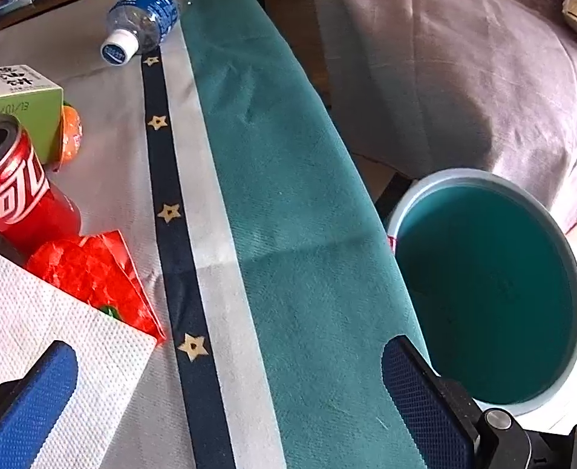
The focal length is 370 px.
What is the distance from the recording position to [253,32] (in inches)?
13.61

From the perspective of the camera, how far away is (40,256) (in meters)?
0.173

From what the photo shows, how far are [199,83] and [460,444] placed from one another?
1.037ft

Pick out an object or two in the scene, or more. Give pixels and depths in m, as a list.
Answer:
- table [138,423]: 0.173 m
- teal bin [485,296]: 0.422 m

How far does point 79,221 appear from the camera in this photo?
0.220 metres

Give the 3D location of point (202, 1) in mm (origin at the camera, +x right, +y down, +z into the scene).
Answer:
(-94, -287, 383)

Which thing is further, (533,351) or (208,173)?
(533,351)

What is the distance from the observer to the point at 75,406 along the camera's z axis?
16.7cm

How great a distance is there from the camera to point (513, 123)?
347 millimetres

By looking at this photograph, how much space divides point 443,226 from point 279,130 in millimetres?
224

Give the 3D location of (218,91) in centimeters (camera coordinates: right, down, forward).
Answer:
(-5.7, -12.3, 29.6)

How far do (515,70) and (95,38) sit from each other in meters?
0.503

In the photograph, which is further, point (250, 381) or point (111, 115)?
point (111, 115)

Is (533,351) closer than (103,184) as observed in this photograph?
No

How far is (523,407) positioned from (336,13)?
0.526m

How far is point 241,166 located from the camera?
0.258 m

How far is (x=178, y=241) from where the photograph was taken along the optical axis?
0.226m

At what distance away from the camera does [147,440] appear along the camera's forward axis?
16.9cm
